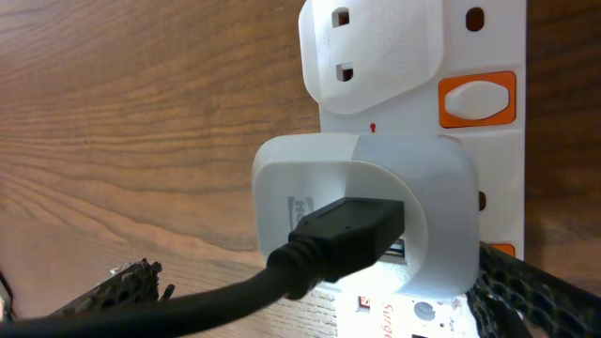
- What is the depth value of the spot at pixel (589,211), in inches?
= 4.0
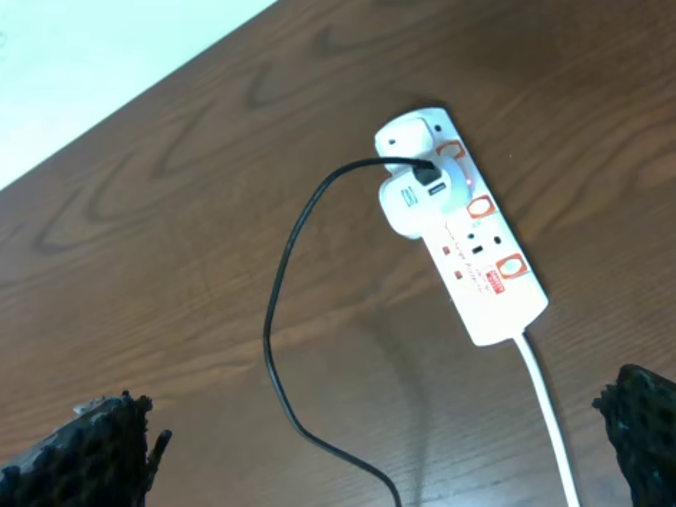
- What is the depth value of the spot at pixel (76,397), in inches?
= 21.1
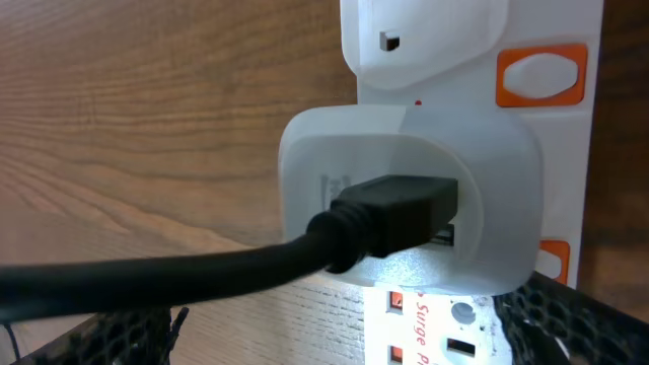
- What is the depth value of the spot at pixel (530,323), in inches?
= 3.1
